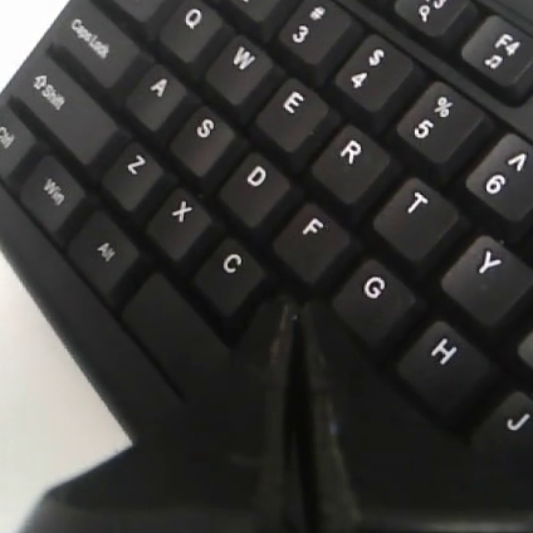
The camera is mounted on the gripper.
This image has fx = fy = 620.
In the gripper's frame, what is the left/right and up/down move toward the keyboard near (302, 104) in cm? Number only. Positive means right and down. [0.2, -4.5]
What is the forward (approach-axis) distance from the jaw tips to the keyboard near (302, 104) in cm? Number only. 4.5
